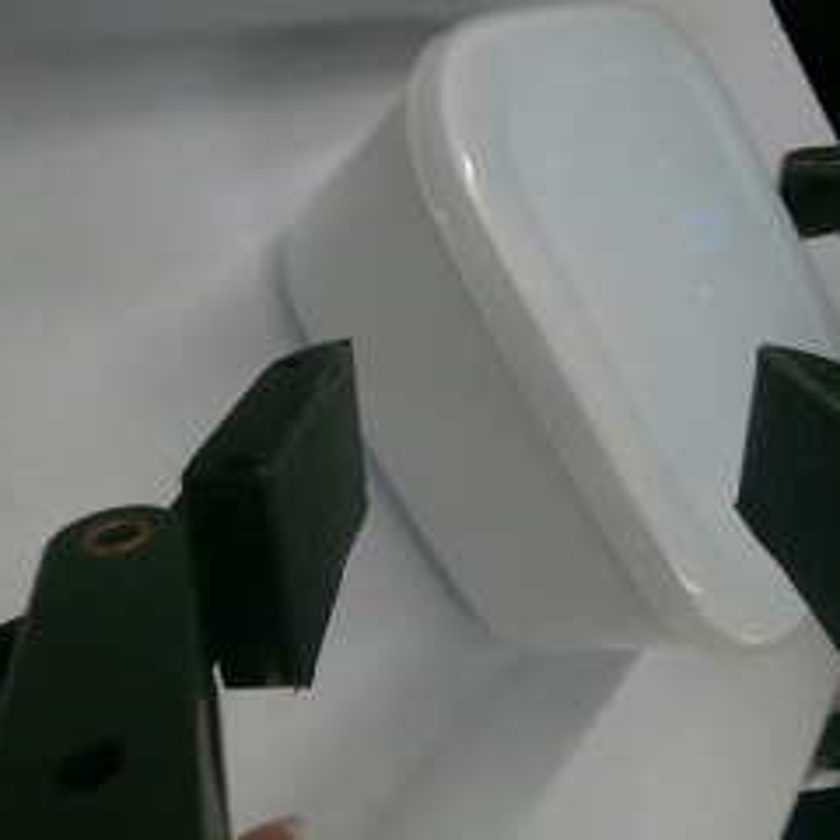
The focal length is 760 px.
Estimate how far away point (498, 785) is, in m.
0.165
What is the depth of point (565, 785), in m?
0.179
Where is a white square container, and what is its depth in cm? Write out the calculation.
Location: (547, 253)
Edges: (432, 45), (736, 653)
Span in the image = √((736 − 432)² + (653 − 45)²) = 680 px
Physical span ≈ 12.0 cm
Distance from the camera = focal length × physical span / span in the image = 760 × 12.0 / 680 = 13.4 cm
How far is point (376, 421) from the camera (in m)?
0.161
